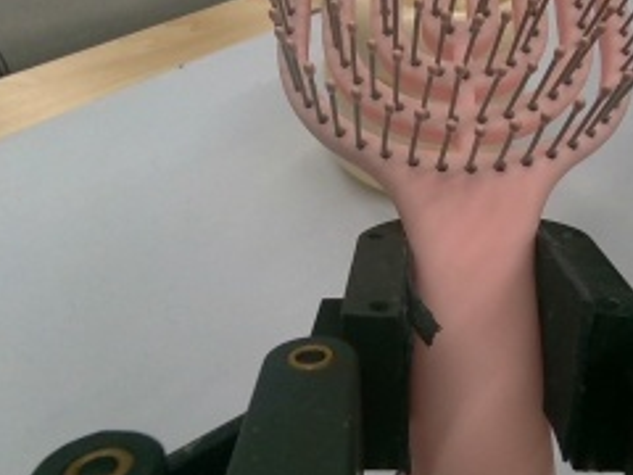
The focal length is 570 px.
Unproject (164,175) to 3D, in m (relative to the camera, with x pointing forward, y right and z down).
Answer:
(0.326, -0.079, -0.033)

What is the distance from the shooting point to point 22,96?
1.380 ft

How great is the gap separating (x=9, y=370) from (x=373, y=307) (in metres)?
0.219

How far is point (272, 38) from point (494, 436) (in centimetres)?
39.7

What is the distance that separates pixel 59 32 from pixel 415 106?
1.649m

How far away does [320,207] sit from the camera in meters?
0.303

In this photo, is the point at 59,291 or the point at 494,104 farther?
the point at 59,291

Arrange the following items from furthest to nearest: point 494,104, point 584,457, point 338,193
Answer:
1. point 338,193
2. point 494,104
3. point 584,457

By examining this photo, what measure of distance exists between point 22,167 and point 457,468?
0.317 metres

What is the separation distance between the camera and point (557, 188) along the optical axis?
0.305m

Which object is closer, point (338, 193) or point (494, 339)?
point (494, 339)

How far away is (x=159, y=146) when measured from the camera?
344 mm

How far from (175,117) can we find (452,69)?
0.983 feet

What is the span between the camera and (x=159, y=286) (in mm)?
271

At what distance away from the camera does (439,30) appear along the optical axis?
88mm

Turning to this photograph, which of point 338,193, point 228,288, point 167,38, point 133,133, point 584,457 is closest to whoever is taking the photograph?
point 584,457

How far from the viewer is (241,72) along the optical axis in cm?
39.9

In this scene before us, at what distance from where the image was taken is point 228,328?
0.252 m

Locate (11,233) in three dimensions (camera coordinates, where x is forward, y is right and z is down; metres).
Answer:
(0.300, -0.143, -0.001)

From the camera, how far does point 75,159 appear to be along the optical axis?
0.339 meters

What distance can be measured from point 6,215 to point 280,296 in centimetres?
14.7

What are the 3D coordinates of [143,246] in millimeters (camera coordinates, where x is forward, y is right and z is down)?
(289, -80, 5)
